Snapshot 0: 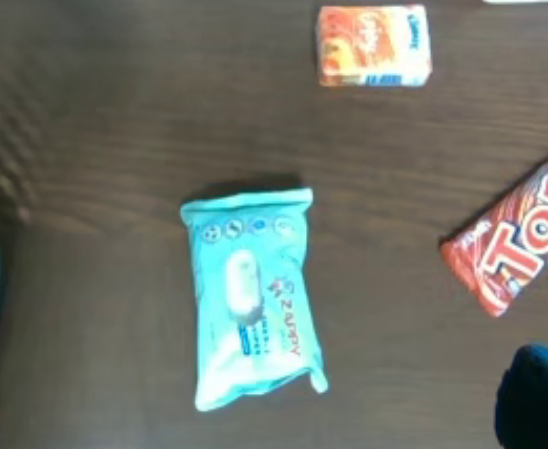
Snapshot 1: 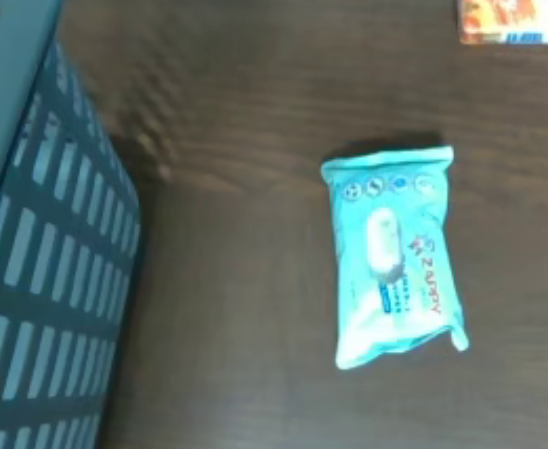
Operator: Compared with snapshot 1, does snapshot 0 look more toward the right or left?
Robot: Right.
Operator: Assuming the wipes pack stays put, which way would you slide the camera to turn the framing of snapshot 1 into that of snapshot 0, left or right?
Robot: Right.
